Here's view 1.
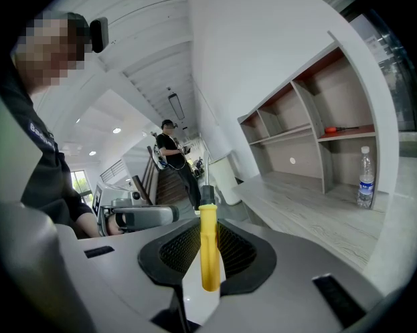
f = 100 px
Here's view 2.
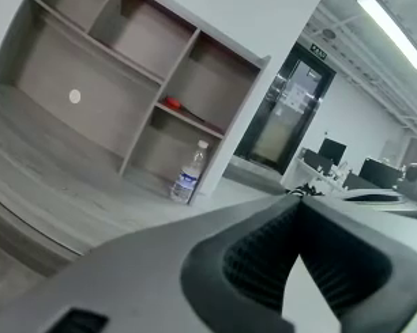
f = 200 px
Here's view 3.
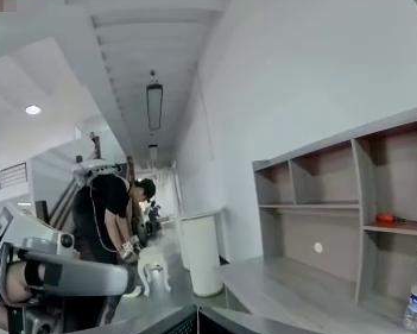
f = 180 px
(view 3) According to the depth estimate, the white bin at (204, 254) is 1291 mm from the camera.
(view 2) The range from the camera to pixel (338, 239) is 75 mm.
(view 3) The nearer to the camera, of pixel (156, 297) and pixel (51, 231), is pixel (51, 231).
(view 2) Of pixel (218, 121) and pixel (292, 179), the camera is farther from pixel (292, 179).
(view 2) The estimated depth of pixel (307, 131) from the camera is 3558 mm.
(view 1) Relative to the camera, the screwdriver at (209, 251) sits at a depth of 92 mm.
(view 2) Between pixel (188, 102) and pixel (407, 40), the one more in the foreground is pixel (188, 102).
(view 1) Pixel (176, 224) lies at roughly 86 mm from the camera.
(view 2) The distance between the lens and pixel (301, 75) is 3183 mm.
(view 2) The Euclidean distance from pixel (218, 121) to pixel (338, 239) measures 720 mm.
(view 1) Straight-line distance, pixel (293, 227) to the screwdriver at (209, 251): 406 mm.
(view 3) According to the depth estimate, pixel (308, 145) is 736 mm from the camera.
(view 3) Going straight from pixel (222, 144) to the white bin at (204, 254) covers 1007 mm.
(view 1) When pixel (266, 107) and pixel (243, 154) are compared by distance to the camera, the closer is pixel (266, 107).
